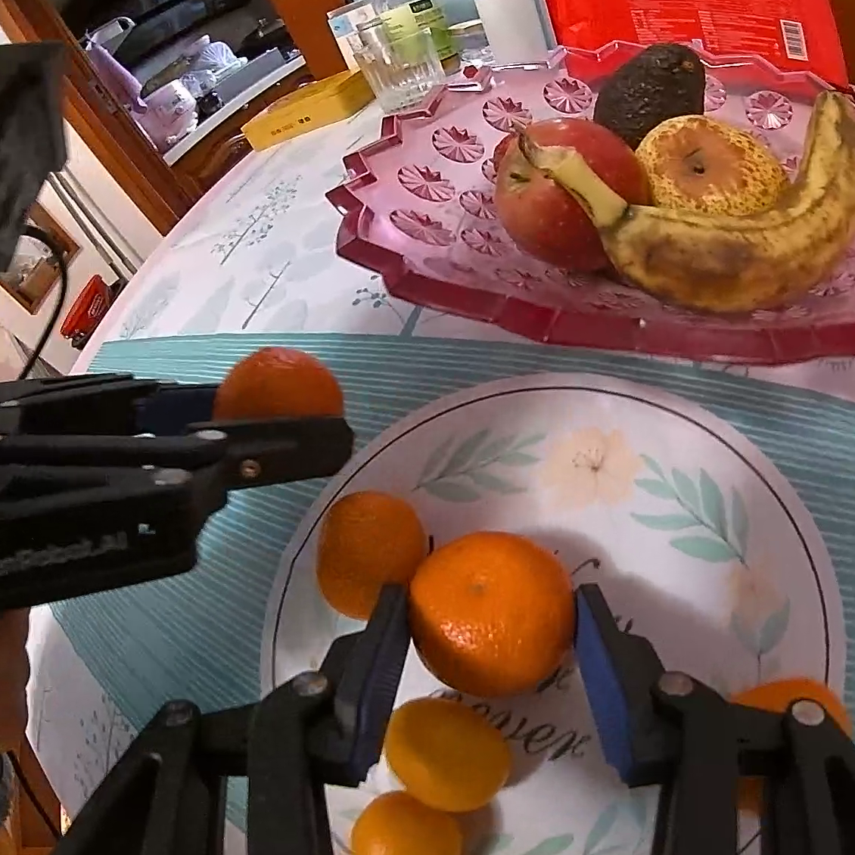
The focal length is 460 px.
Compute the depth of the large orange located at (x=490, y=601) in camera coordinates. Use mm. 107 millimeters, roughly.
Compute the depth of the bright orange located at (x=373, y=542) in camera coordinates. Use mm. 126 millimeters, roughly.
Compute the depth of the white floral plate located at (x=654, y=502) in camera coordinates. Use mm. 142 millimeters, roughly.
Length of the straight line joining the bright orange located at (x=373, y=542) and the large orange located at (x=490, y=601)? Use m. It comes to 0.040 meters.
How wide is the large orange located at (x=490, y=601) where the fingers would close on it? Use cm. It measures about 4.1 centimeters.
